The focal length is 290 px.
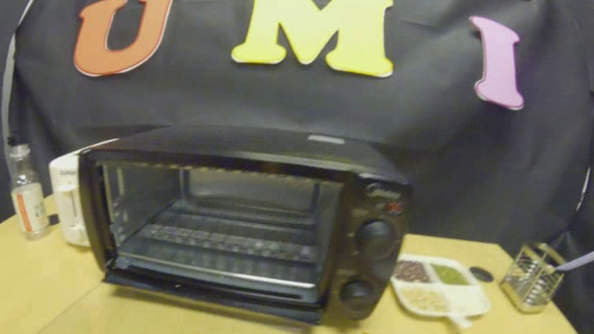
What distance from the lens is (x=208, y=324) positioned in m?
0.27

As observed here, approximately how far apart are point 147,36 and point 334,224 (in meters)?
0.69

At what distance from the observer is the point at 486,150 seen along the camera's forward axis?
638 mm

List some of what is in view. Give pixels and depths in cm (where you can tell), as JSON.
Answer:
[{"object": "wire-mesh holder", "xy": [532, 276]}, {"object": "toaster oven", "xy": [252, 224], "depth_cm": 43.9}, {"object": "sectioned white tray", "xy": [437, 286], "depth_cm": 35.4}, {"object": "clear bottle", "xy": [28, 191]}, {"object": "white appliance", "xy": [69, 201], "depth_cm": 33.6}]

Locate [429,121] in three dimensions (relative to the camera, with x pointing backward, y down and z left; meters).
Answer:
(-0.631, -0.138, -0.308)

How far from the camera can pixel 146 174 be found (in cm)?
37.0

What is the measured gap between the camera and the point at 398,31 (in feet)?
1.98

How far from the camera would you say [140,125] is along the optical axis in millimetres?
625

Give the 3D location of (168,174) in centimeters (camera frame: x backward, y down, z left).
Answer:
(-43.9, 0.7, 20.5)

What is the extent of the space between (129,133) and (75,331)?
1.797ft

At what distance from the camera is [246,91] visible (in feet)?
2.06

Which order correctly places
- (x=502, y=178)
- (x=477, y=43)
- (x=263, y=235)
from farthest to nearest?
(x=502, y=178) → (x=477, y=43) → (x=263, y=235)

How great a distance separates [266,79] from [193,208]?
1.175 ft

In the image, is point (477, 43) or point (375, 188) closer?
point (375, 188)

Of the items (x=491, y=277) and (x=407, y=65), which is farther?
(x=407, y=65)

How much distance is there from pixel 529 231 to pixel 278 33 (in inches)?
36.83

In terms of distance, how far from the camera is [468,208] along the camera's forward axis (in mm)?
669

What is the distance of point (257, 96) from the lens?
24.76 inches
